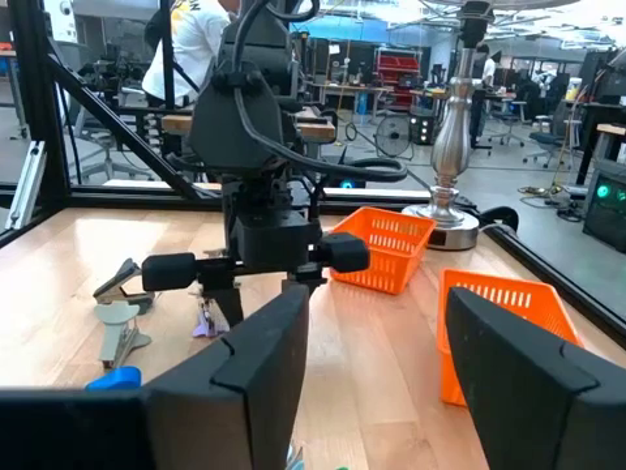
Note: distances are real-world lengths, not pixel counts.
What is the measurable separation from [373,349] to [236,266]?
15.3cm

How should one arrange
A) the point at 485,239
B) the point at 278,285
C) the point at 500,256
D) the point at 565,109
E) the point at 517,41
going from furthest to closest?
the point at 517,41
the point at 565,109
the point at 485,239
the point at 500,256
the point at 278,285

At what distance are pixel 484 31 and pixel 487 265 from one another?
32.3 centimetres

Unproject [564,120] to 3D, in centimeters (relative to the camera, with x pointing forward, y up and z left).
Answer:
(388.6, 109.6, -240.9)

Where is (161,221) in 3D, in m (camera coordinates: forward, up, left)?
(0.700, 0.022, 0.243)

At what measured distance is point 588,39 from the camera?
3678 mm

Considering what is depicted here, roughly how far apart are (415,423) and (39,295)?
405mm

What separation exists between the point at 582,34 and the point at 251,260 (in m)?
4.603

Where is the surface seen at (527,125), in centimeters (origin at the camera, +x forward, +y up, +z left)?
(437.7, 116.8, -230.1)

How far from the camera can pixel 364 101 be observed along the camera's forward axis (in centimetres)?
408.5

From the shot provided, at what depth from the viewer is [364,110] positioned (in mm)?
4099

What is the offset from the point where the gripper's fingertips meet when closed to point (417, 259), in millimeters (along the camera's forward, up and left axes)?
(413, -12, -113)

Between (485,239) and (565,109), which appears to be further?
(565,109)

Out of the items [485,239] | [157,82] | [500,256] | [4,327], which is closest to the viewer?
[4,327]

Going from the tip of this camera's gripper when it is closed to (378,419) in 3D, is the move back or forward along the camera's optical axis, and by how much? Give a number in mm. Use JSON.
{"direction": "forward", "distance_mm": 209}

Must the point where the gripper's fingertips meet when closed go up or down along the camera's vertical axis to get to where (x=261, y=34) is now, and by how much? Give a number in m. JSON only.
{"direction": "up", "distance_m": 0.184}

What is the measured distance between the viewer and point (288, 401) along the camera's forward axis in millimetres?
86

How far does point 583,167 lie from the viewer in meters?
3.519

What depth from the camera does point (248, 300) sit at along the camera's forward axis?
47.5cm

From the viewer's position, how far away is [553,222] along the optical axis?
3.373m

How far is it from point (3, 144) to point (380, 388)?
4.753 m

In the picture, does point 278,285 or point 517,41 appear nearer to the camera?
point 278,285

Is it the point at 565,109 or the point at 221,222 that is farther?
the point at 565,109

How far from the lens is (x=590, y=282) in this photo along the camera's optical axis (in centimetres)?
240.4

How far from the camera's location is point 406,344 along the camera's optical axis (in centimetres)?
41.0

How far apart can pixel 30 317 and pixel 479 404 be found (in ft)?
1.521

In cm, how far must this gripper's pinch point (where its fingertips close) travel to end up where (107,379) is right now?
28.7
